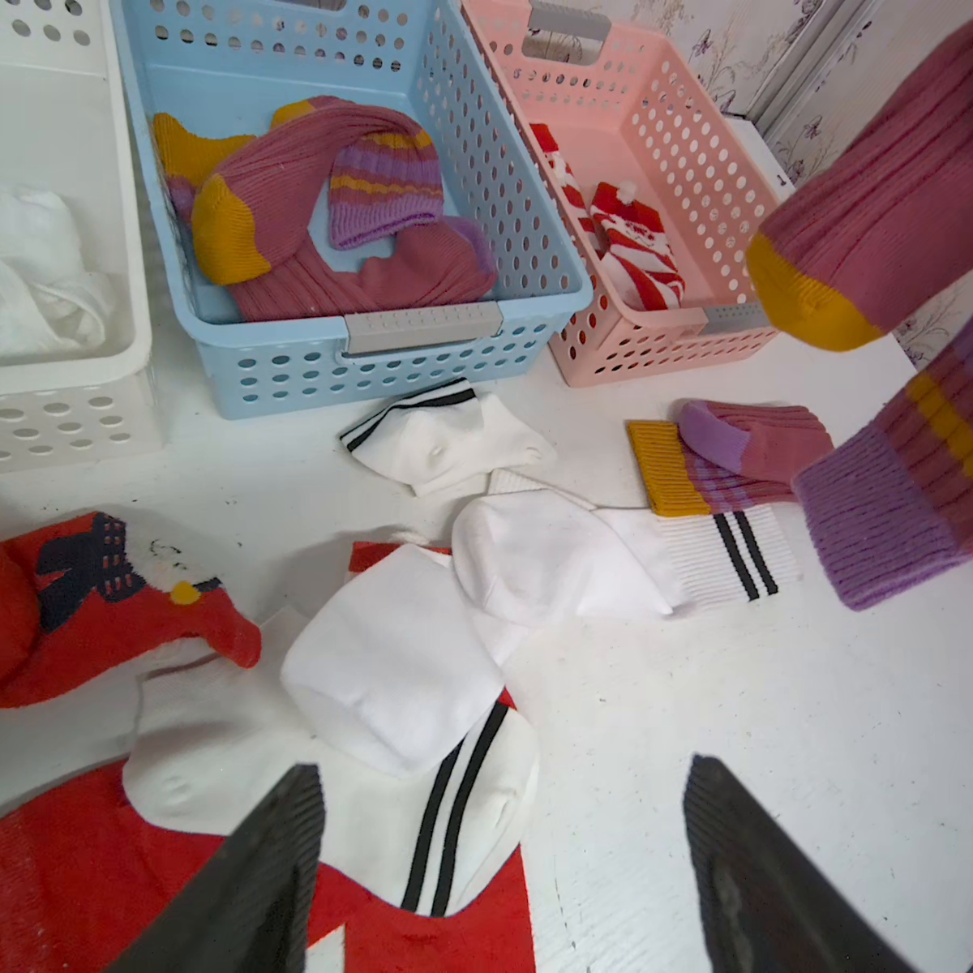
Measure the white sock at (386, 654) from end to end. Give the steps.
Actual size: about 8.1 cm
Endpoints: (330, 598), (466, 733)
Size in pixels = sqrt((466 - 330)^2 + (733 - 598)^2) = 192 px
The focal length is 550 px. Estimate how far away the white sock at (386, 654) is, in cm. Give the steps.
Depth = focal length * actual size / size in pixels = 550 * 8.1 / 192 = 23.2 cm
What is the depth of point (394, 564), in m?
0.253
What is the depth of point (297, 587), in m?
0.273
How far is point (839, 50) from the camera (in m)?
0.638
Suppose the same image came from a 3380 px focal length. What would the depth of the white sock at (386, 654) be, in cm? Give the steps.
Depth = focal length * actual size / size in pixels = 3380 * 8.1 / 192 = 142.6 cm
